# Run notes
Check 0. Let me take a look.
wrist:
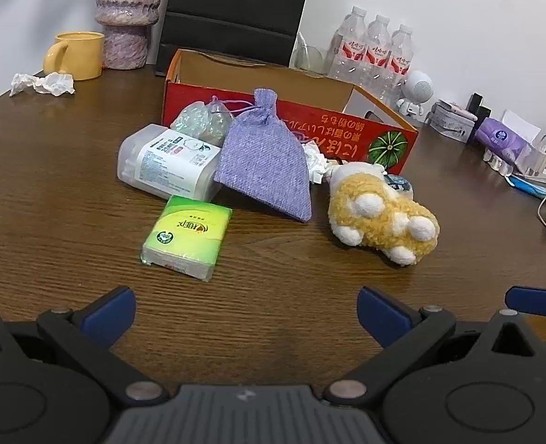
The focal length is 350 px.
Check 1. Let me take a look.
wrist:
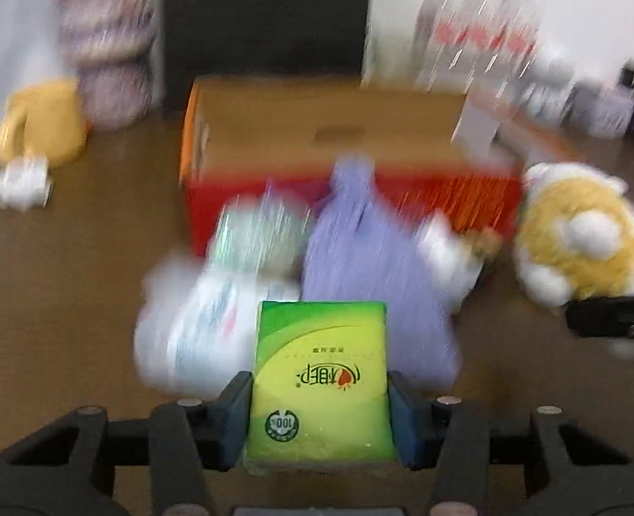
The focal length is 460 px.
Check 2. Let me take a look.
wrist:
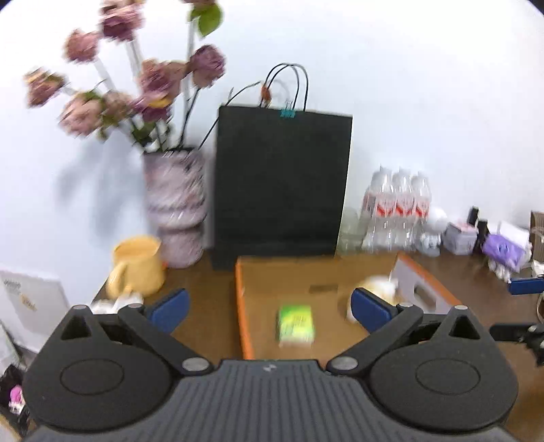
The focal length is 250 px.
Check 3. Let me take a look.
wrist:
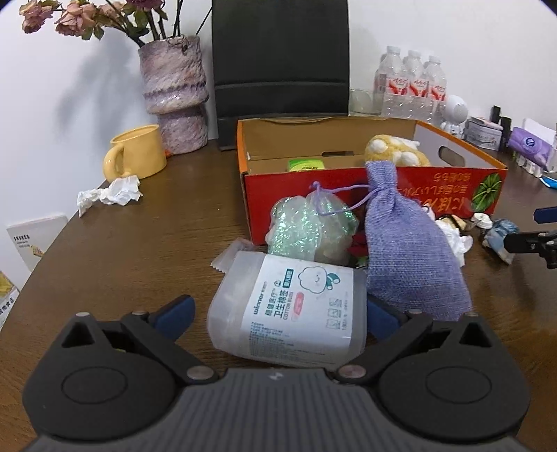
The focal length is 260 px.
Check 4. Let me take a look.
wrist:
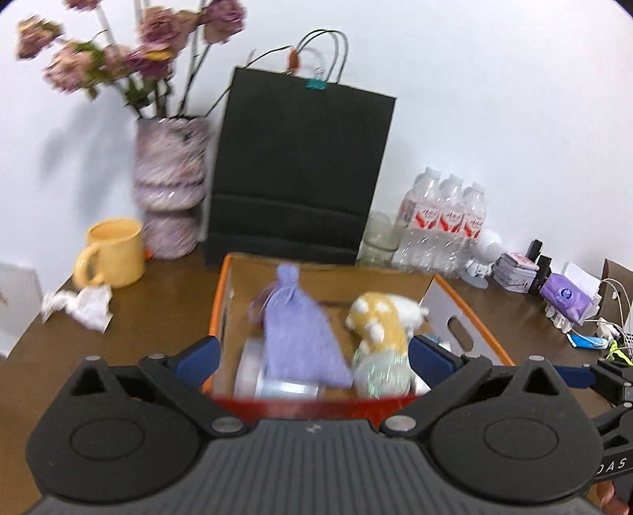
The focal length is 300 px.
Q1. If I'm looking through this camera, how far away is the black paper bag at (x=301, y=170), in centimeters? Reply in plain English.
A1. It's 43.3 cm away.

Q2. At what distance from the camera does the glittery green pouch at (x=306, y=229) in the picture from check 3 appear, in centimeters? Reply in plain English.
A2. 17.0 cm from the camera.

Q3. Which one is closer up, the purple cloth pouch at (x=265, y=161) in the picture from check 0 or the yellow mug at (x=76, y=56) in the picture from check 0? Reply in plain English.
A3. The purple cloth pouch is nearer the lens.

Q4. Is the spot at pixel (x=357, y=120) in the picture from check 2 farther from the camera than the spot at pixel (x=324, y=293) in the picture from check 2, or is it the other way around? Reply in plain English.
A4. The spot at pixel (x=357, y=120) in the picture from check 2 sits farther back.

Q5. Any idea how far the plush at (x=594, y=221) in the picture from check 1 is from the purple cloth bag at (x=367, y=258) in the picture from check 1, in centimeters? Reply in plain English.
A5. It's about 11.7 cm.

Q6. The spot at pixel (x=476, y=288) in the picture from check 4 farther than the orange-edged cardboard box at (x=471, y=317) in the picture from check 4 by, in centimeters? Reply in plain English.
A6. Something like 25.3 cm.

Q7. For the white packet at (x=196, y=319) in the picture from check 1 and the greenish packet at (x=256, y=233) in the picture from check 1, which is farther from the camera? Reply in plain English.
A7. The greenish packet, I'd say.

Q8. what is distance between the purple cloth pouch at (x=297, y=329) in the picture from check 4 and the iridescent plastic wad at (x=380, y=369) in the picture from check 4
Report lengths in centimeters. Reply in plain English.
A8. I get 9.0 cm.

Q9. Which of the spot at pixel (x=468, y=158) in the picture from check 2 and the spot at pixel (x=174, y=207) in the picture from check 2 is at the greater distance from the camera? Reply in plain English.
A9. It would be the spot at pixel (x=468, y=158) in the picture from check 2.

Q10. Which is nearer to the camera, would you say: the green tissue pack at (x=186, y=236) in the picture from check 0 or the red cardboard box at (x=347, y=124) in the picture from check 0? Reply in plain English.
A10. Pretty sure it's the green tissue pack.

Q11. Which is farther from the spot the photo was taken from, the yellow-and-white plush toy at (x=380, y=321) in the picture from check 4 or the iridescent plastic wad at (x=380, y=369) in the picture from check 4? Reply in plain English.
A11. It's the yellow-and-white plush toy.

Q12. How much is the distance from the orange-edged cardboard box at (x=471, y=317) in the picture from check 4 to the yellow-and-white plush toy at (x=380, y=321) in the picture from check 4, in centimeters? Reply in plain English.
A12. roughly 13.8 cm

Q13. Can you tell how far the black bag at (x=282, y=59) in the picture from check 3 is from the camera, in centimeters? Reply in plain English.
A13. About 39.6 cm from the camera.

